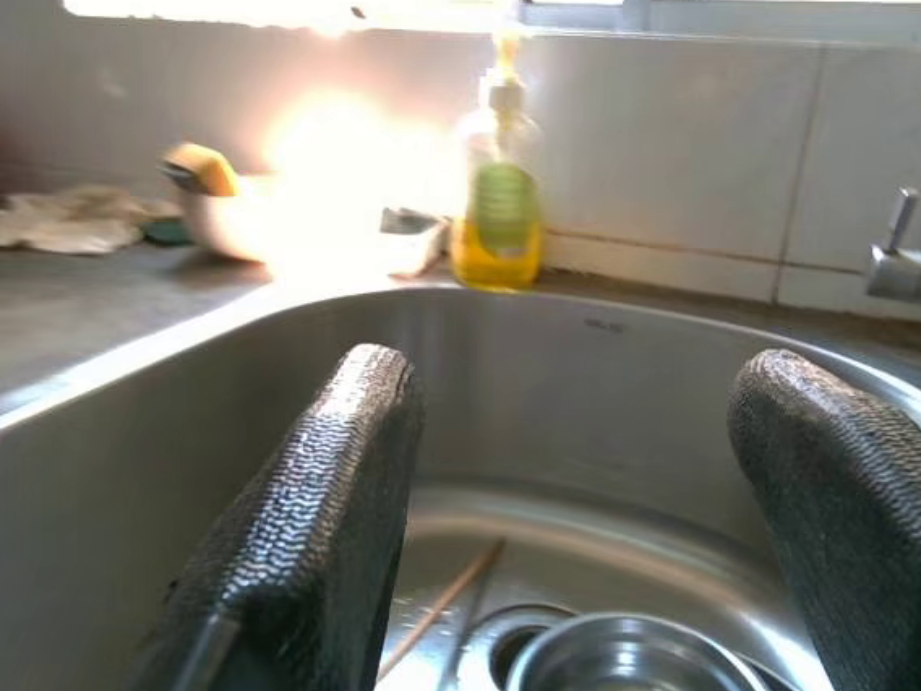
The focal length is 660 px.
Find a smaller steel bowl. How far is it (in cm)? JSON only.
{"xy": [604, 662], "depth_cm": 39.5}
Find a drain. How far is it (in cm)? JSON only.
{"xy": [495, 643], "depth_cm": 44.3}
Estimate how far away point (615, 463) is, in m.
0.513
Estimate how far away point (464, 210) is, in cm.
50.0
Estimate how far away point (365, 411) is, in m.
0.077
